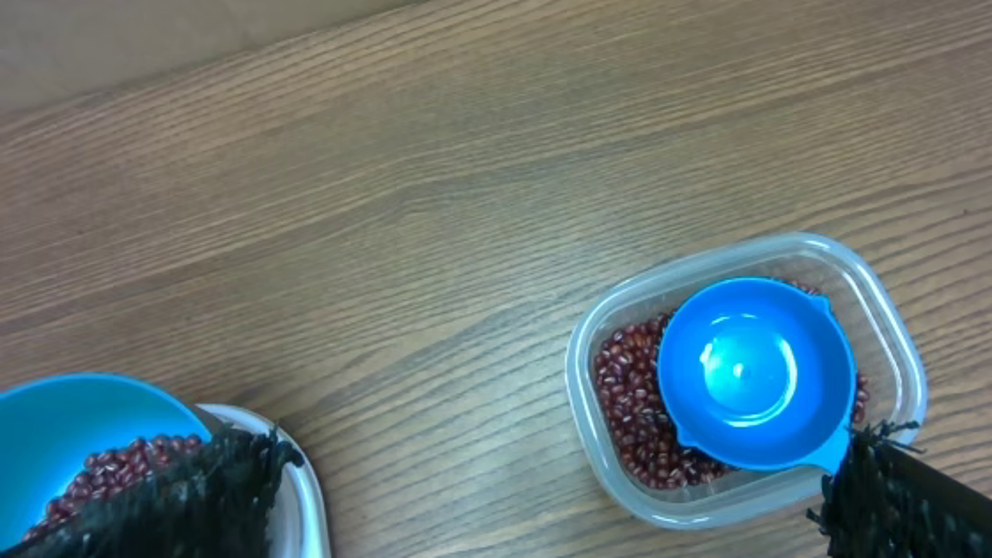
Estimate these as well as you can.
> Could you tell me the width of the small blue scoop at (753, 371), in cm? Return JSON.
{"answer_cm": 8.8}
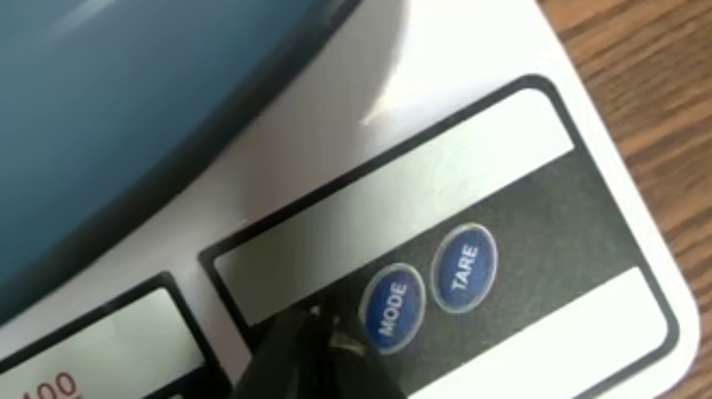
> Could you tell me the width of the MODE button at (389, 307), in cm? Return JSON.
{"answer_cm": 1.1}
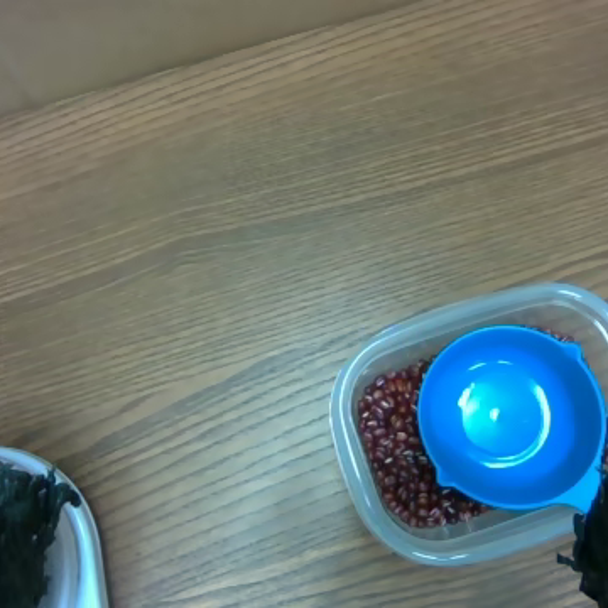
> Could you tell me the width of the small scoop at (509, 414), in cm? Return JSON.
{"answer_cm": 8.9}
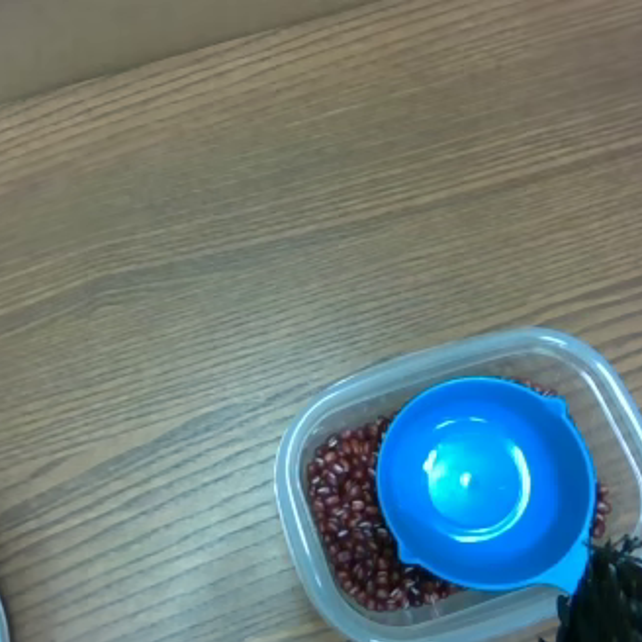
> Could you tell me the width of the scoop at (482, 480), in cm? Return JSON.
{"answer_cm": 8.8}
